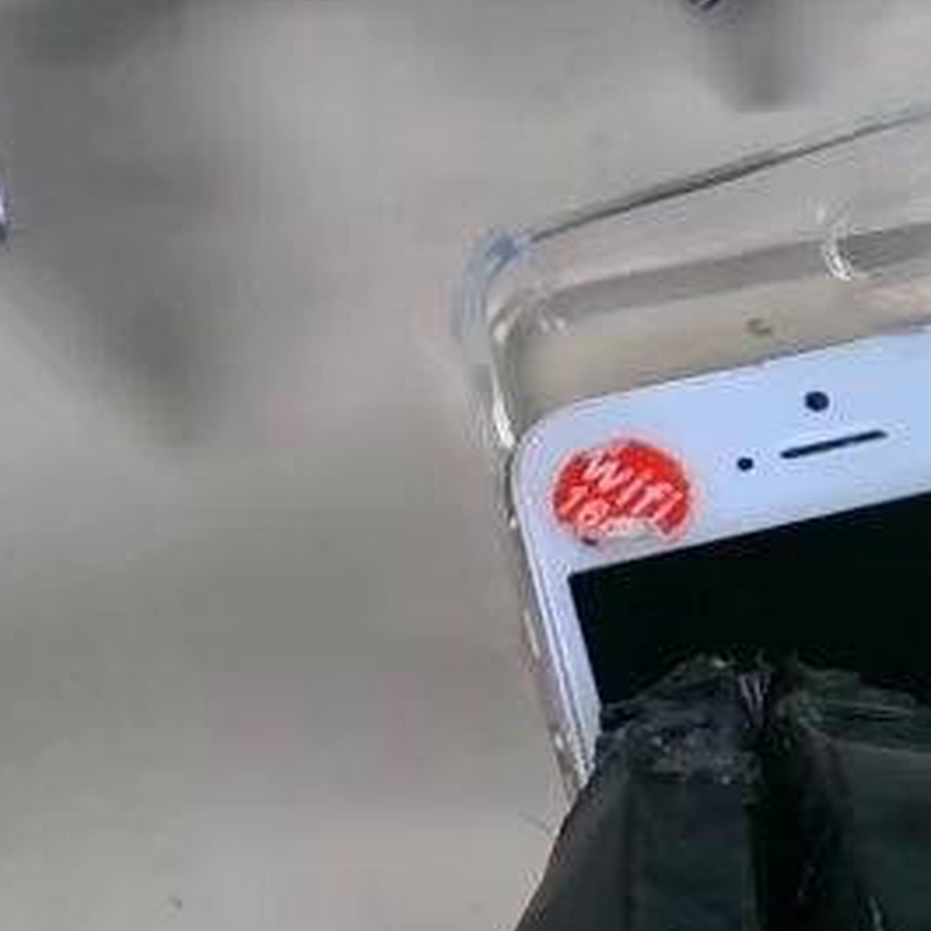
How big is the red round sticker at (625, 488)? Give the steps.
Physical size ≈ 1.2 cm
Endpoints: (549, 496), (692, 482)
Size in the image = √((692 − 549)² + (496 − 482)²) = 144 px
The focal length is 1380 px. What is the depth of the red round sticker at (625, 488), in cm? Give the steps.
Distance = focal length × physical size ÷ size in the image = 1380 × 1.2 ÷ 144 = 11.5 cm
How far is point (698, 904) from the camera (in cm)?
6.6
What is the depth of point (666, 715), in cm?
8.7
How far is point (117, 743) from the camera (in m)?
0.120
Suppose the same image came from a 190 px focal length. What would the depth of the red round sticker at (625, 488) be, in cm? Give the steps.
Distance = focal length × physical size ÷ size in the image = 190 × 1.2 ÷ 144 = 1.6 cm
